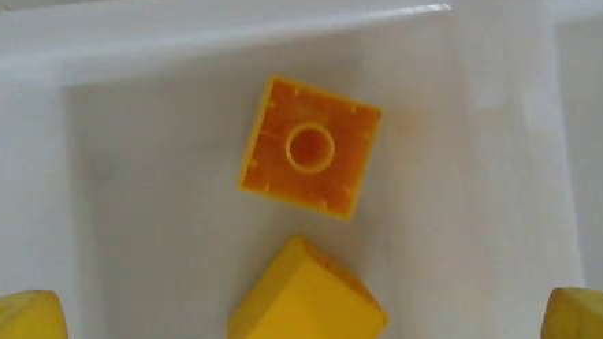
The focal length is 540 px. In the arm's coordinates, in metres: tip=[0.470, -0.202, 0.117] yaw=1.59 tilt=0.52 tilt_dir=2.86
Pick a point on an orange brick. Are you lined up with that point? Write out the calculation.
Orange brick: pixel (313, 136)
Where the gripper would land: (256, 230)
Gap right in the image ≈ 0.014 m
Gap up in the image ≈ 0.032 m
Image right, in the arm's axes = (cos(yaw), sin(yaw)) = (cos(1.59), sin(1.59)) = (-0.019, 1.000)
Image up, in the arm's axes = (-sin(yaw), cos(yaw)) = (-1.000, -0.019)
Move = gap right * image right + gap up * image up = 0.014 * (-0.019, 1.000) + 0.032 * (-1.000, -0.019) = (-0.032, 0.013) m
Goal = tip + move = (0.470, -0.202) + (-0.032, 0.013) = (0.438, -0.189) m
Length of the move = sqrt((-0.032)^2 + 0.013^2) = 0.035 m
Lined up (within 0.02 m)? 0.035 >= 0.02, so no
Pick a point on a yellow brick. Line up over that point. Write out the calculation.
Yellow brick: pixel (308, 323)
Where the gripper would land: (256, 230)
Gap right in the image ≈ 0.012 m
Gap up in the image ≈ -0.021 m
Image right, in the arm's axes = (cos(yaw), sin(yaw)) = (cos(1.59), sin(1.59)) = (-0.019, 1.000)
Image up, in the arm's axes = (-sin(yaw), cos(yaw)) = (-1.000, -0.019)
Move = gap right * image right + gap up * image up = 0.012 * (-0.019, 1.000) + (-0.021) * (-1.000, -0.019) = (0.021, 0.012) m
Goal = tip + move = (0.470, -0.202) + (0.021, 0.012) = (0.491, -0.190) m
Length of the move = sqrt(0.021^2 + 0.012^2) = 0.024 m
Lined up already (within 0.02 m)? 0.024 >= 0.02, so no
